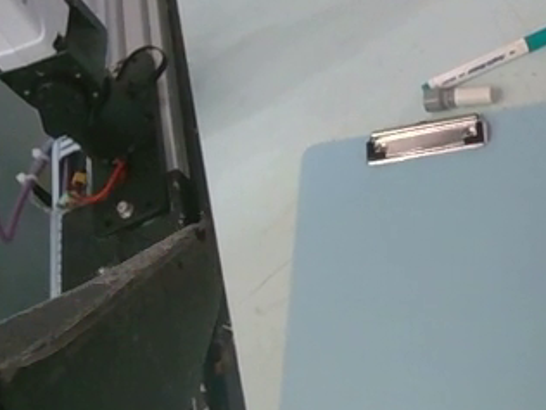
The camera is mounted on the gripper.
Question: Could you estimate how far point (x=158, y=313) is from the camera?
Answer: 12.3 centimeters.

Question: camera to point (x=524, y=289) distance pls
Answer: 49.0 centimeters.

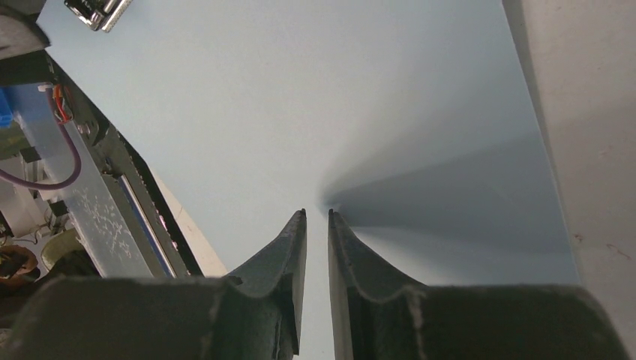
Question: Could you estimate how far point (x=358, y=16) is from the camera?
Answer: 10.8 centimeters.

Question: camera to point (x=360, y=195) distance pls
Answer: 13.8 centimeters.

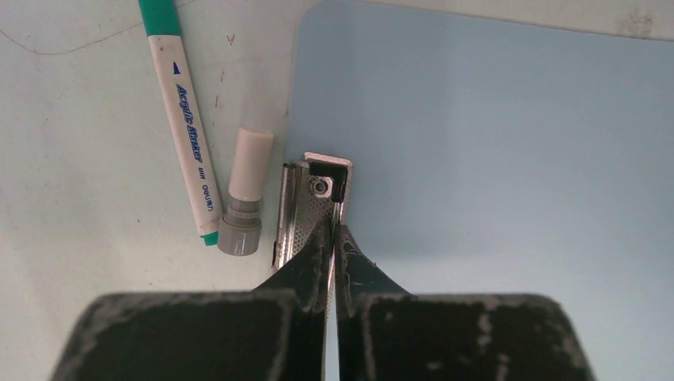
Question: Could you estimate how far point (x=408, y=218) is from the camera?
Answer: 14.7 centimeters.

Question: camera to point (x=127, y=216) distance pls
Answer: 17.9 centimeters.

